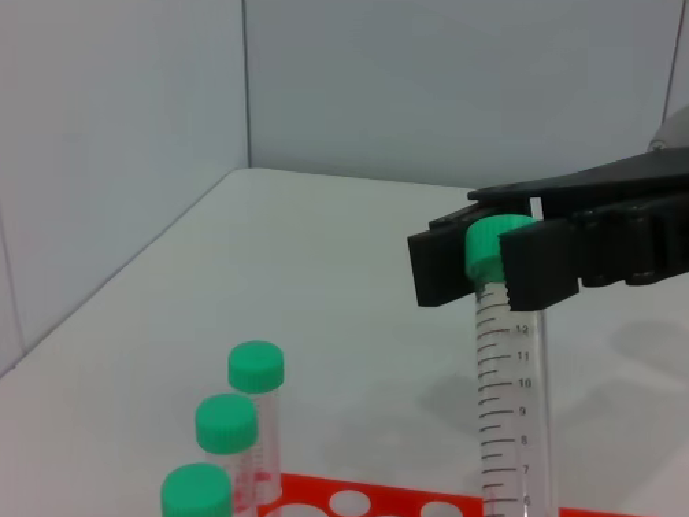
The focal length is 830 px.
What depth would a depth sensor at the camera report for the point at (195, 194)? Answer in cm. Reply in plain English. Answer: The distance from the camera to the point at (195, 194) is 73 cm.
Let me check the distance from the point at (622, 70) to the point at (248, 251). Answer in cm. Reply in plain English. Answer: Straight-line distance, the point at (622, 70) to the point at (248, 251): 36 cm.
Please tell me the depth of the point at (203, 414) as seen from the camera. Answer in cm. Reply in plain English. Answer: The depth of the point at (203, 414) is 28 cm.
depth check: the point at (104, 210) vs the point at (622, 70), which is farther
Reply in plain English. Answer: From the camera's viewpoint, the farther of the point at (104, 210) and the point at (622, 70) is the point at (622, 70).
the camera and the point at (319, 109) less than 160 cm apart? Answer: yes
